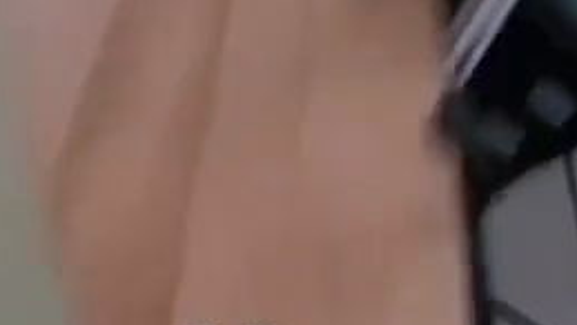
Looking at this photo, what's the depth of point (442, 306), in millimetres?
319 millimetres.
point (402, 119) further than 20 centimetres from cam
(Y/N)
Y.
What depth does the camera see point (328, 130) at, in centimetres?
32.6 centimetres.
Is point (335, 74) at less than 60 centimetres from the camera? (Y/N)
Y.
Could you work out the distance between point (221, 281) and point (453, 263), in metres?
0.144 metres.
